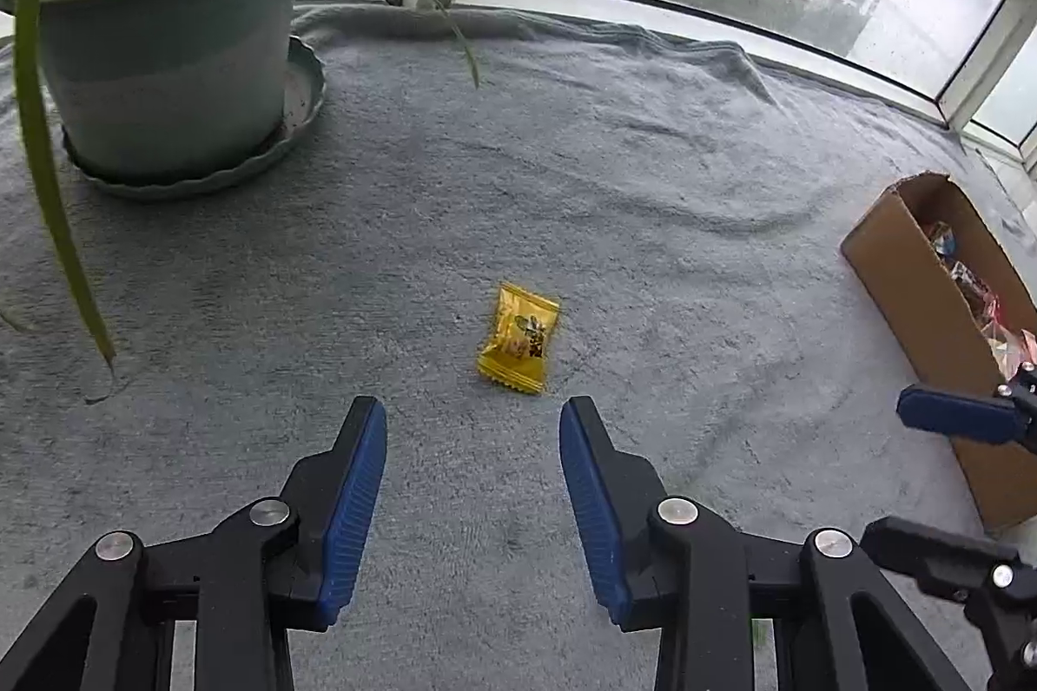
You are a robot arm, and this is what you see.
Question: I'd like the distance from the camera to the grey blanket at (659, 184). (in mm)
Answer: The camera is 306 millimetres from the grey blanket at (659, 184).

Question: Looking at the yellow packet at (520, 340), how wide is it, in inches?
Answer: Best guess: 1.0 inches.

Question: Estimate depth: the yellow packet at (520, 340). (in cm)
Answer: I'd say 21.1 centimetres.

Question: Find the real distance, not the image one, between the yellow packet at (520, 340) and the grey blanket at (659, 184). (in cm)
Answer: About 15.6 centimetres.

